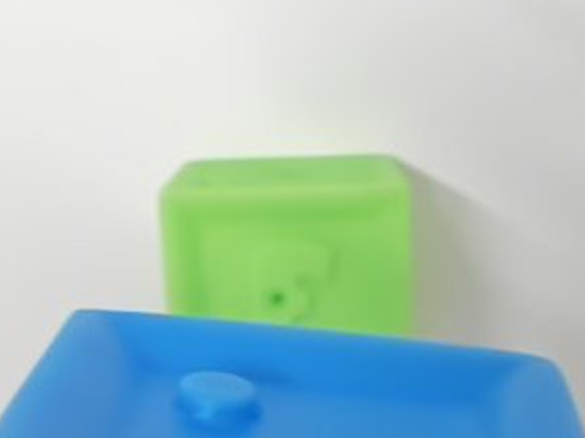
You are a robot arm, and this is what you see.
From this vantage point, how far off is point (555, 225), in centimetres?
About 27.3 cm from the camera.

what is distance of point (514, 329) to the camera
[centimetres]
Roughly 27.8 cm.

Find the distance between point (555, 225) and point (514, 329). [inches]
Somewhere around 1.2 in.

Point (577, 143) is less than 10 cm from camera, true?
No

